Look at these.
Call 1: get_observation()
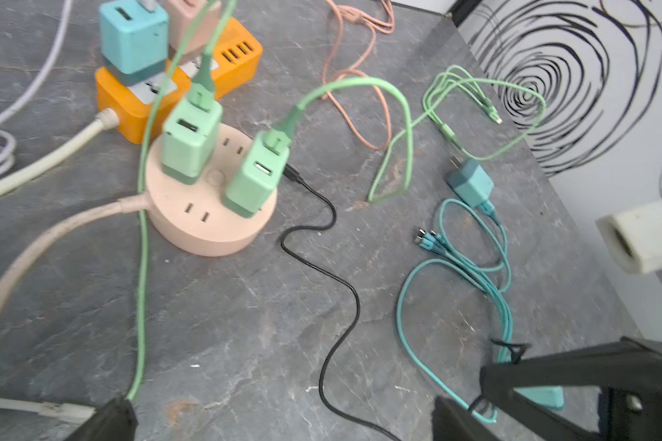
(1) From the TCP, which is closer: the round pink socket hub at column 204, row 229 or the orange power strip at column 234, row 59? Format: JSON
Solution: {"estimate": "round pink socket hub"}
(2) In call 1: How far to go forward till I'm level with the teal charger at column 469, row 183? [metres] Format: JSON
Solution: {"estimate_m": 0.311}
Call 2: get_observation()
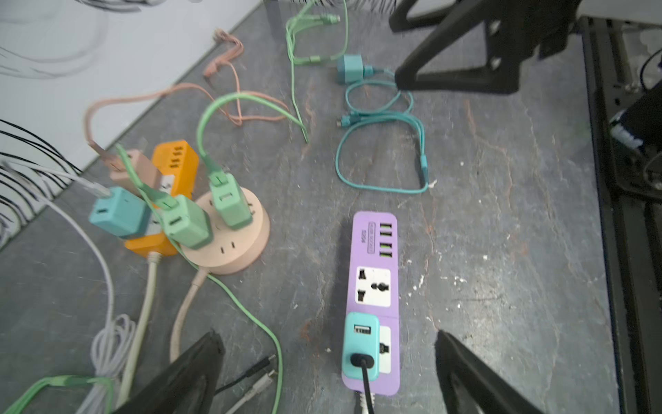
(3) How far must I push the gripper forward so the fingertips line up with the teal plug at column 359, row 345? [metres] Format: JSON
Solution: {"estimate_m": 0.046}
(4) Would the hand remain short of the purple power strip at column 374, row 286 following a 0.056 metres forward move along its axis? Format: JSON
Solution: {"estimate": true}
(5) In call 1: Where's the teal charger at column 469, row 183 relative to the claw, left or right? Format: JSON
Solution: {"estimate": "right"}
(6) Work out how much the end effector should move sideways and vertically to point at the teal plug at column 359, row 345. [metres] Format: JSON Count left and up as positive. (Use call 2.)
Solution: {"left_m": -0.023, "up_m": -0.067}
